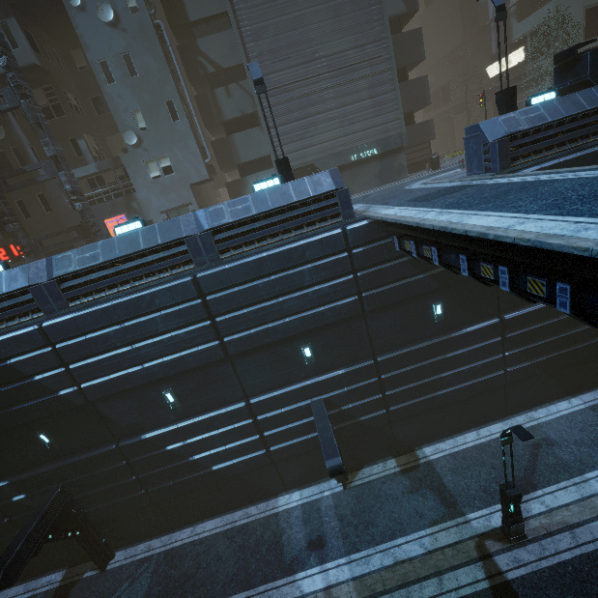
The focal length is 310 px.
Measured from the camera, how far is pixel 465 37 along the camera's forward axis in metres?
37.8

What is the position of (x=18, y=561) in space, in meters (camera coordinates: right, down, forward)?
(-10.04, 9.43, 11.09)

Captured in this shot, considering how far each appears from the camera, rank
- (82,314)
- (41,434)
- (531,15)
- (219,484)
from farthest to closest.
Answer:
(531,15) → (219,484) → (41,434) → (82,314)

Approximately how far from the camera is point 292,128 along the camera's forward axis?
2049 cm

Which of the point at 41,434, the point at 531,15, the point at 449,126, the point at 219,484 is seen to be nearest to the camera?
the point at 41,434

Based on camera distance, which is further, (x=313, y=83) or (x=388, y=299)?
(x=313, y=83)

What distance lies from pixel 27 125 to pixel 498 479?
34.4m

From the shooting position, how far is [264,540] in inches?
545

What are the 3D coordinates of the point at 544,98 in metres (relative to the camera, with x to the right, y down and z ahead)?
(10.44, -8.53, 13.13)

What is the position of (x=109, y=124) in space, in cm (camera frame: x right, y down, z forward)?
(-1477, -1365, 2422)

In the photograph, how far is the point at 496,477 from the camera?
1343 cm

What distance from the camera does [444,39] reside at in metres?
41.1

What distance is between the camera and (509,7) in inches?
1214

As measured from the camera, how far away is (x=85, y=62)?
2292 cm

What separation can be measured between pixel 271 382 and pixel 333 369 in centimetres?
283

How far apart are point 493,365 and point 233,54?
991 inches

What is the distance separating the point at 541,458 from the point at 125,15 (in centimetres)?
3269

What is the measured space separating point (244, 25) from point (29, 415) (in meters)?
23.2

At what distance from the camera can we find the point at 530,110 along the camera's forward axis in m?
12.2

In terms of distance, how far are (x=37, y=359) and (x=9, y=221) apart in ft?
46.1

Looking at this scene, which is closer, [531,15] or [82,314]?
[82,314]

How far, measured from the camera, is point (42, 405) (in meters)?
12.5

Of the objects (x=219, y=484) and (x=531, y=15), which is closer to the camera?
(x=219, y=484)
